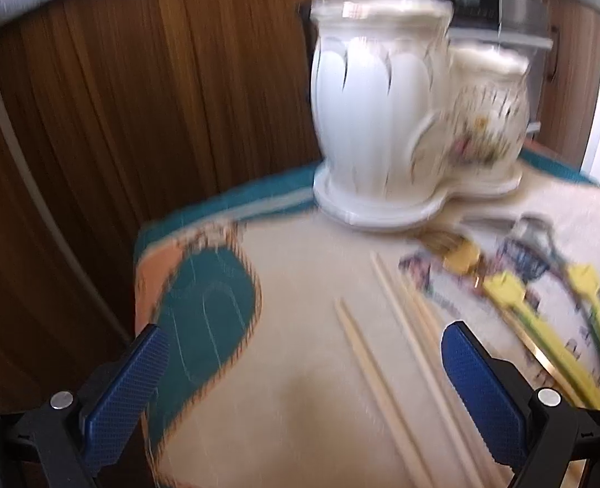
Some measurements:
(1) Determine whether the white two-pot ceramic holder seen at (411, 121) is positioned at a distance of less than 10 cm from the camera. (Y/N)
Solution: N.
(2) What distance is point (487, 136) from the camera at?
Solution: 19.8 cm.
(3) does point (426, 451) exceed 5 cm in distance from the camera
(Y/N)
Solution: Y.
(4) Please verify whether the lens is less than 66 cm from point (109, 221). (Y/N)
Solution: Y.
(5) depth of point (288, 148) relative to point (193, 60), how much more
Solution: 12.9 cm.
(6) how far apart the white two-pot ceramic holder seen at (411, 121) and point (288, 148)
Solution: 36.1 cm.
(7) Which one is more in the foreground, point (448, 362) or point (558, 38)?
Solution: Point (448, 362).
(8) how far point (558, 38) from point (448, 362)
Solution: 92.1 cm.
